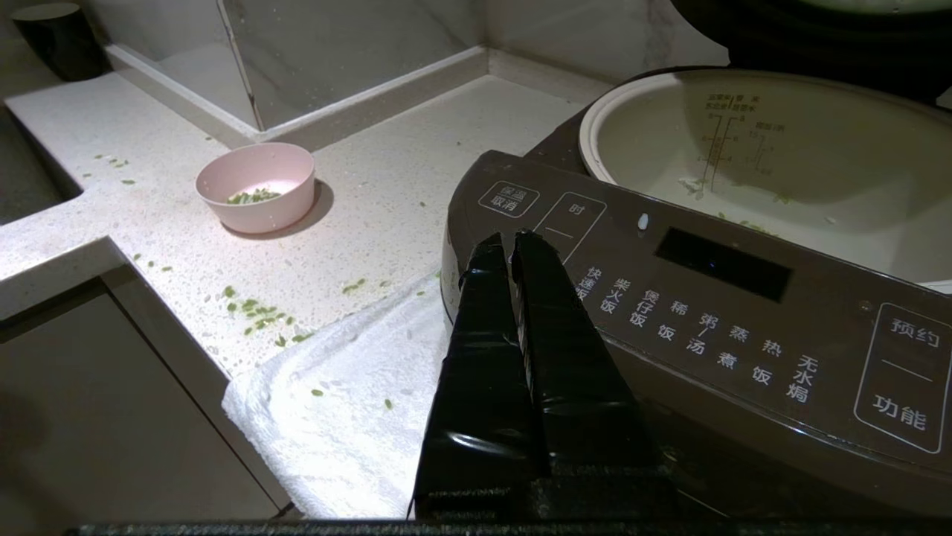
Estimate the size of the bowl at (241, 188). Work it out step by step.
Actual size ≈ 12.2 cm
Edge pixels: (195, 188), (314, 188)
Apparent size = 314 − 195 = 119 px
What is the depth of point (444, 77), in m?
0.738
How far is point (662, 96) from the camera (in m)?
0.353
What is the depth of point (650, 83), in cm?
34.7
